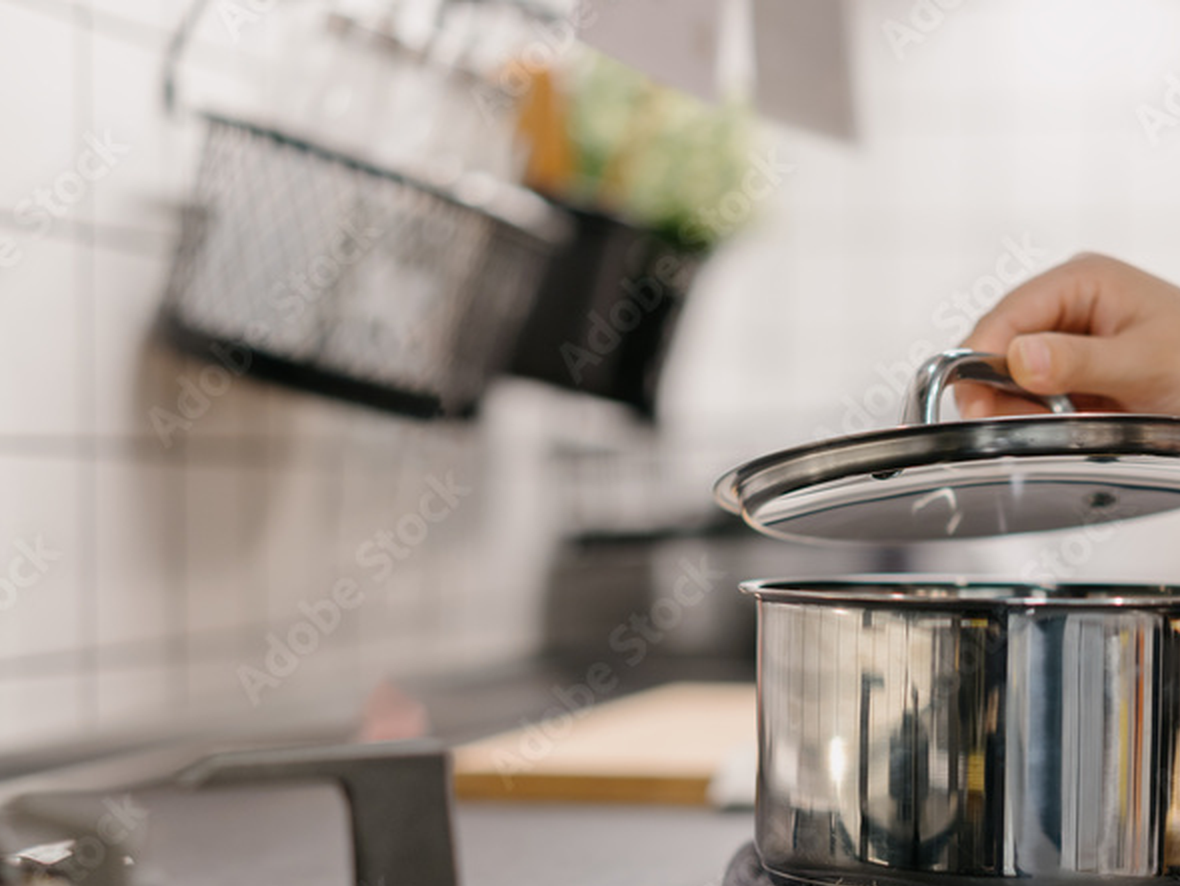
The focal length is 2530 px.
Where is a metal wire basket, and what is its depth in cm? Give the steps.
Position in the image: (353, 275)
Edge pixels: (185, 239), (529, 307)
Span in pixels = sqrt((529 - 185)**2 + (307 - 239)**2) = 351 px
Physical span ~ 17.7 cm
Depth = focal length * physical span / span in pixels = 2530 * 17.7 / 351 = 127.6 cm
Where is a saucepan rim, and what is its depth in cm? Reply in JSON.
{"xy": [1017, 595], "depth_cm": 75.5}
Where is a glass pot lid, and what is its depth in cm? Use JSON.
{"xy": [993, 467], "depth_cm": 73.1}
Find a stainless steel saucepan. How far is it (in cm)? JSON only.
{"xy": [1037, 681], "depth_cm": 72.6}
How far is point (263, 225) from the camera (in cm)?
122.1
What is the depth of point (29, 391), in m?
1.10
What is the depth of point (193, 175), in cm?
122.2
